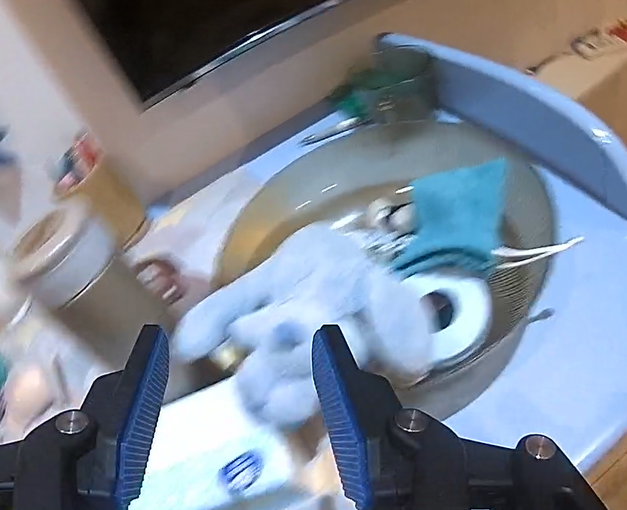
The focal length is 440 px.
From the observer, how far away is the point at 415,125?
409mm

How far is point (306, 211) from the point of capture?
0.433 metres

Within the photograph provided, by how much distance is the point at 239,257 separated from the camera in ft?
1.267

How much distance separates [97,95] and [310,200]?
33.2 cm

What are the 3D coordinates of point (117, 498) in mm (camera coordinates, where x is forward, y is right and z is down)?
(62, -32, 43)

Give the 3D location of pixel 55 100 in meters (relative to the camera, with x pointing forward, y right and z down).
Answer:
(0.485, -0.338, -0.206)

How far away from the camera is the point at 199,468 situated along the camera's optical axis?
0.251m

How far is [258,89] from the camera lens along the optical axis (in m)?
0.602

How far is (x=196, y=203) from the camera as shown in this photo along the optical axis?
0.561 metres

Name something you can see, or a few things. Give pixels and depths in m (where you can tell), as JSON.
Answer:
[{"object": "round woven basket", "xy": [535, 283], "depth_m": 0.262}, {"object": "teal cloth", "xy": [460, 215], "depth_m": 0.311}, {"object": "beige lidded canister", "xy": [83, 276], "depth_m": 0.222}, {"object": "glass pot", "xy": [396, 83]}, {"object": "wicker pen holder", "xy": [104, 183], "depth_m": 0.510}, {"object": "pale blue plush toy", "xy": [303, 297], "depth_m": 0.267}]

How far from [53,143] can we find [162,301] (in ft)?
1.270

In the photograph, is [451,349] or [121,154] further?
[121,154]

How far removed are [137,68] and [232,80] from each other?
0.176 meters

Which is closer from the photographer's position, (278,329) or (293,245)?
(278,329)

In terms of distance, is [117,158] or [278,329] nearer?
[278,329]

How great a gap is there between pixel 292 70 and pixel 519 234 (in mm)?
415

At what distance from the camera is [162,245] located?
52.4 centimetres

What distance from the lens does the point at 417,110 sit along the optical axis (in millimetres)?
474
